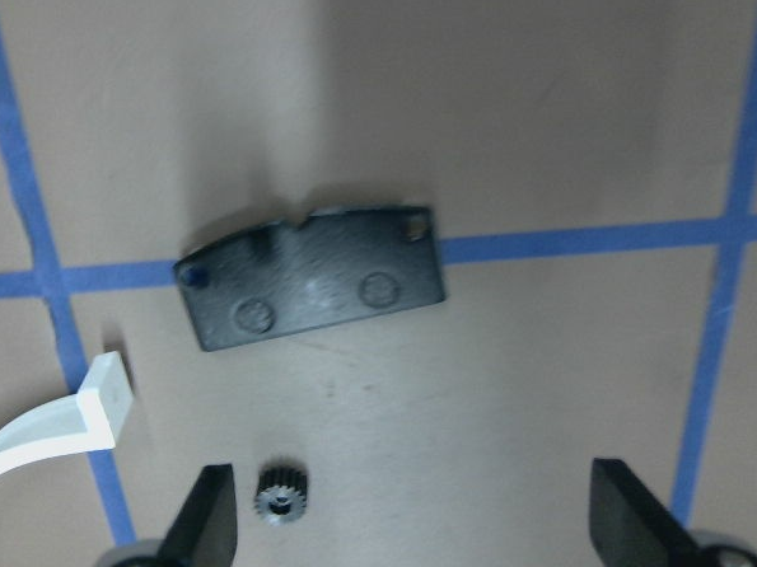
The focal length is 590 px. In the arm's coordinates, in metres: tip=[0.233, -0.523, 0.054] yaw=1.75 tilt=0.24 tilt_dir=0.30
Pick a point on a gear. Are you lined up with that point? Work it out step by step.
Gear: pixel (281, 485)
Going straight down, the gripper lands at: (391, 354)
Error right in the image ≈ -0.044 m
Error up in the image ≈ -0.053 m
Image right, in the arm's axes = (cos(yaw), sin(yaw)) = (cos(1.75), sin(1.75)) = (-0.178, 0.984)
Image up, in the arm's axes = (-sin(yaw), cos(yaw)) = (-0.984, -0.178)
Move = error right × image right + error up × image up = -0.044 × (-0.178, 0.984) + (-0.053) × (-0.984, -0.178) = (0.060, -0.034) m
Goal = tip + move = (0.233, -0.523) + (0.060, -0.034) = (0.293, -0.557) m
Length of the move = √(0.060² + (-0.034)²) = 0.069 m
Lined up (within 0.02 m)? 0.069 ≥ 0.02, so no
